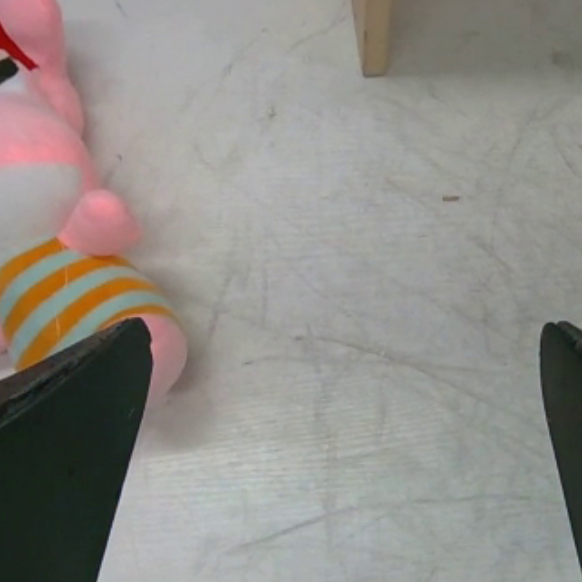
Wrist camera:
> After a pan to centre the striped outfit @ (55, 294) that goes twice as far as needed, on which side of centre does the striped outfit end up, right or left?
Right
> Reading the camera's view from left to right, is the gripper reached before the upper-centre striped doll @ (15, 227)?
No
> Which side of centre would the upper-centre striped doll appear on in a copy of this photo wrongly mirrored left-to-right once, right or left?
Right
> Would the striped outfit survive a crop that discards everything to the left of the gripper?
No
